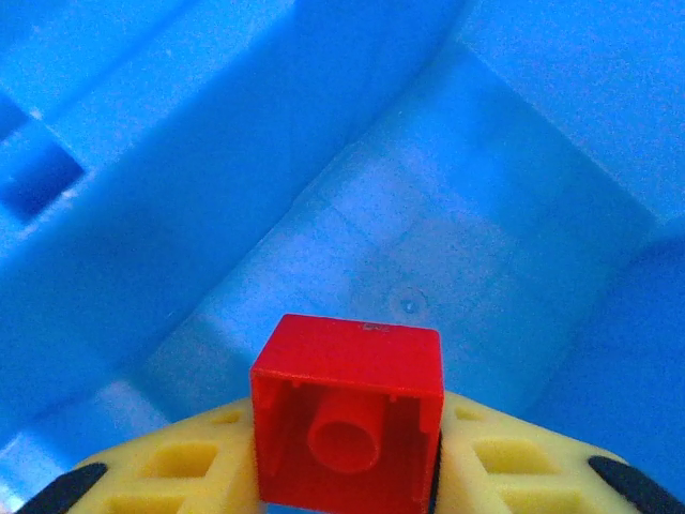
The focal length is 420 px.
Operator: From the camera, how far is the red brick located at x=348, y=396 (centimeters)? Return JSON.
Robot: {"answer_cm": 7.2}
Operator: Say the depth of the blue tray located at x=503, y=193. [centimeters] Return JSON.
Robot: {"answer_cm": 18.3}
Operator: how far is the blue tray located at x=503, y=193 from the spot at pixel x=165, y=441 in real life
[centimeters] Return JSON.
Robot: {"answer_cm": 16.3}
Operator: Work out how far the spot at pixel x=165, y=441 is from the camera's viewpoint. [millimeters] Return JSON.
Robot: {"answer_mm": 70}
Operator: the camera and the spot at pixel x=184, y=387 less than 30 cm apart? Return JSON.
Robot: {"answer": true}
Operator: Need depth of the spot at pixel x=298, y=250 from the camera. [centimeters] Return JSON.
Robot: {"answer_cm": 16.8}
